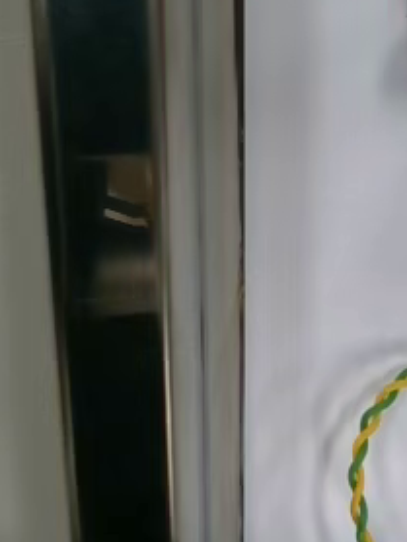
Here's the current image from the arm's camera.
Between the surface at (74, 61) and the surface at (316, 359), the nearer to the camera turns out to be the surface at (74, 61).
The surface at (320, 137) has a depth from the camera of 104 mm.
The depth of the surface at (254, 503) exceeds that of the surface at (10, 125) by 23 mm.
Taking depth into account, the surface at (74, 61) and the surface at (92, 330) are 28 mm apart.
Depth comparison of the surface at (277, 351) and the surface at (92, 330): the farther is the surface at (277, 351).
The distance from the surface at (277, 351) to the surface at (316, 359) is 6 mm.
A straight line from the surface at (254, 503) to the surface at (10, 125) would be 68 mm long.
